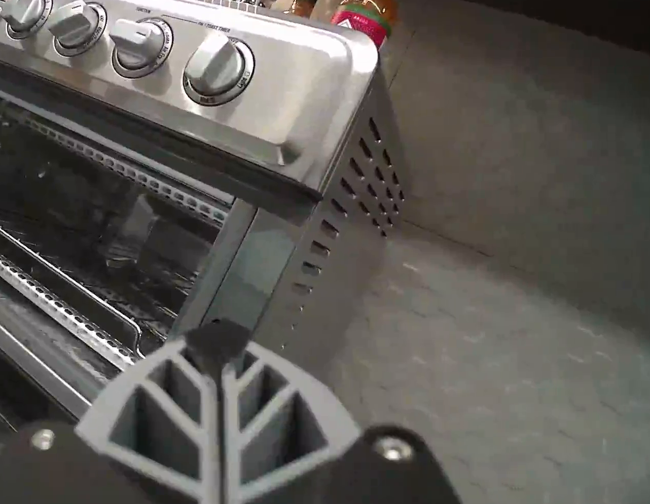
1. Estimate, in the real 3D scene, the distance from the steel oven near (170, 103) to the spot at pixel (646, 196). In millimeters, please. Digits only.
562
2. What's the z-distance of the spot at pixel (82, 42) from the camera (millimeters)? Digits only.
345
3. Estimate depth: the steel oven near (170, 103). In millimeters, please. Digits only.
320
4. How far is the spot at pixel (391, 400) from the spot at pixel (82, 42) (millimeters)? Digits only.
531
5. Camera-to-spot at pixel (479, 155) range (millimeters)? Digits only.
656
